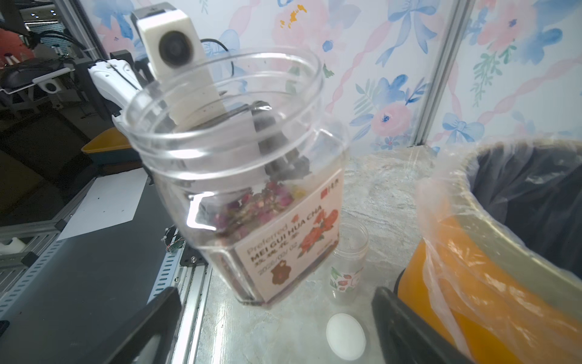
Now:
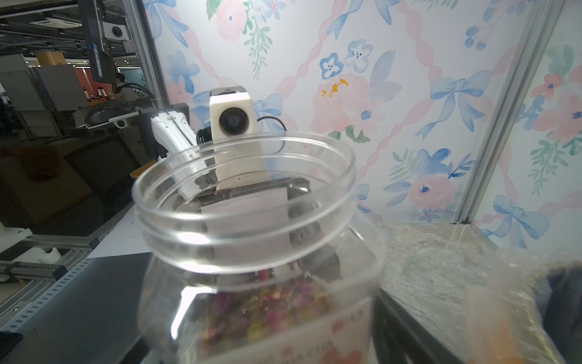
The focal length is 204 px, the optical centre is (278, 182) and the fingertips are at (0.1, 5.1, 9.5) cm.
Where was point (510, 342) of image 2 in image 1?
[447, 208]
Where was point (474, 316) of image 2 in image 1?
[422, 200]
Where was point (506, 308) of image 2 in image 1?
[446, 185]
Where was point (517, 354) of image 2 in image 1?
[451, 214]
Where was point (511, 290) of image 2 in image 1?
[450, 171]
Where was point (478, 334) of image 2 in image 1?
[425, 211]
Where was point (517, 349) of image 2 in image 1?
[451, 211]
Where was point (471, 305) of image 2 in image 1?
[420, 193]
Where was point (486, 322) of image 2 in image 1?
[430, 201]
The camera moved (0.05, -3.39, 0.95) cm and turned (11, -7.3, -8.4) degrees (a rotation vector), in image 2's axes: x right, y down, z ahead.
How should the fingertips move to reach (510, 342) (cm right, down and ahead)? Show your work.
Match in image 1: (447, 208)
Lens distortion: small, but non-square pixels can throw off triangulation
Depth by eye ≈ 17.0 cm
Right of the camera ≈ 19.4 cm
Down from the camera ≈ 12.4 cm
From the fingertips = (right, down, depth) - fingertips = (19.4, 12.4, 17.0) - (0.1, 5.1, 9.5) = (19.3, 7.3, 7.5) cm
Between the fingers? no
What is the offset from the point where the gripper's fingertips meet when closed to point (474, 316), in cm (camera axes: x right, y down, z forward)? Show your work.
Match in image 1: (422, 200)
Lens distortion: small, but non-square pixels can throw off triangulation
Depth by eye ≈ 20.5 cm
Right of the camera ≈ 19.8 cm
Down from the camera ≈ 12.6 cm
From the fingertips = (right, down, depth) - fingertips = (19.8, 12.6, 20.5) - (0.1, 5.1, 9.5) = (19.7, 7.5, 11.0) cm
Between the fingers? no
